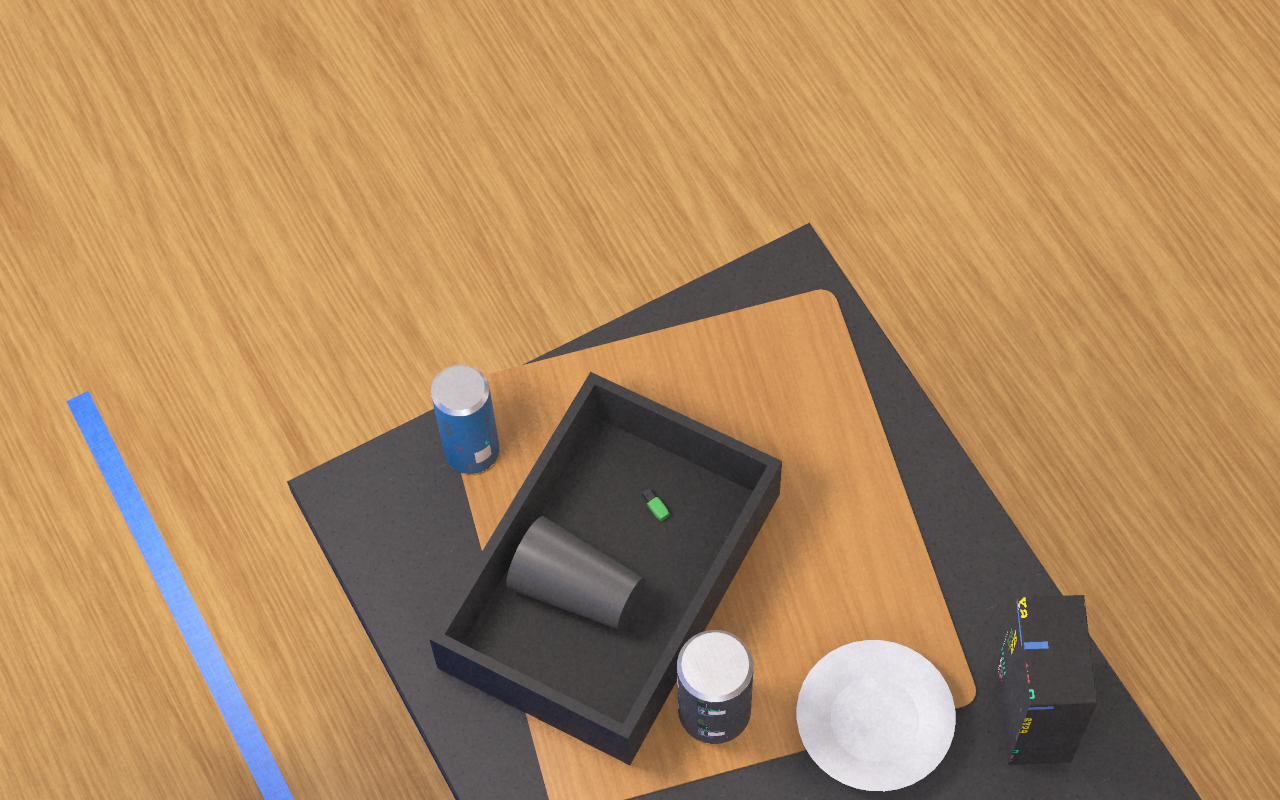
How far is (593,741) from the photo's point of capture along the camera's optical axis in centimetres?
217.5

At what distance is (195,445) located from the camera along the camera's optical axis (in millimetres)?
3092

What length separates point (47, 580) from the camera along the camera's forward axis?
301.4 centimetres

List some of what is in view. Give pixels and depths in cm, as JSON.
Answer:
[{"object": "plate", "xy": [876, 715], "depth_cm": 219.4}, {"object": "plug", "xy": [656, 505], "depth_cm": 228.1}]

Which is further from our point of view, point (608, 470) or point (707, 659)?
point (608, 470)

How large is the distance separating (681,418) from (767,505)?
114mm

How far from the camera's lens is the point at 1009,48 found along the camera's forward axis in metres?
3.33

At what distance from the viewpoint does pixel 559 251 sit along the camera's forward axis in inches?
126.22

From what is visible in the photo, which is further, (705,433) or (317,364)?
(317,364)

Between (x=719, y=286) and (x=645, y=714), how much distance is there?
1.550ft

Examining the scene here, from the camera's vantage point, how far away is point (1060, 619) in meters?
2.07

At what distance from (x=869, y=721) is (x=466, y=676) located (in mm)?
366

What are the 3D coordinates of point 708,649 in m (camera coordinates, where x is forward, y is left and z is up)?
(2.100, -0.059, -0.215)

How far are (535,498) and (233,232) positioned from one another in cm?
112.1

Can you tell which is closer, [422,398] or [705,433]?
[705,433]

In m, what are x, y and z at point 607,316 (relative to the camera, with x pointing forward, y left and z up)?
(3.161, 0.042, 0.108)

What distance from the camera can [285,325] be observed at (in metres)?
3.17

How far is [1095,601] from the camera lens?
297.1 centimetres
